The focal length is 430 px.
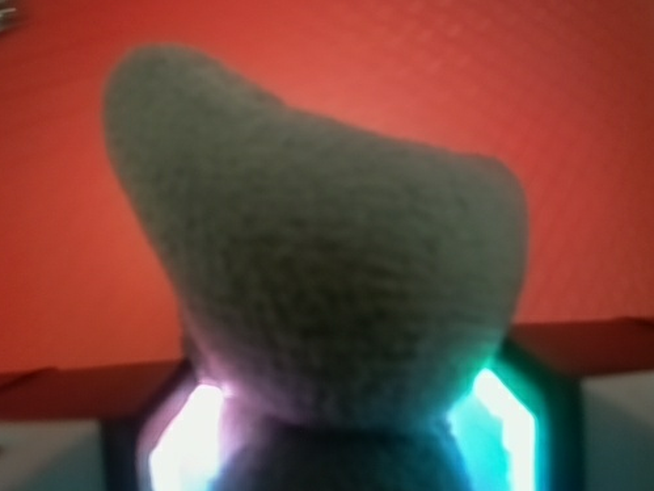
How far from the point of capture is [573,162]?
0.530 ft

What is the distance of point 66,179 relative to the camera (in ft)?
0.483

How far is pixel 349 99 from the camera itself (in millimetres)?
155

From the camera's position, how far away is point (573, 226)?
0.162 m

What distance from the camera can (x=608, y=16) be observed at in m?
0.161

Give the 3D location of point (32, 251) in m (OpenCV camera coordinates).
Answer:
(-0.102, 0.002, 0.147)

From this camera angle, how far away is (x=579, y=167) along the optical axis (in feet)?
0.531

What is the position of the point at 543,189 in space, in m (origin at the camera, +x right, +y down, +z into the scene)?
(0.083, -0.021, 0.161)

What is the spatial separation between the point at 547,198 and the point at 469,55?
6.2 cm

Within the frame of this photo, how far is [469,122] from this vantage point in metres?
0.158

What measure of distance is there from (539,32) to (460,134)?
2.09 inches

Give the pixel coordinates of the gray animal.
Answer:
[324,272]

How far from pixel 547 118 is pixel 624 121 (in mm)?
34

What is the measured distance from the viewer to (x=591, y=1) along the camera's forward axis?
160mm

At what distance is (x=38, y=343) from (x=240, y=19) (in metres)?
0.134
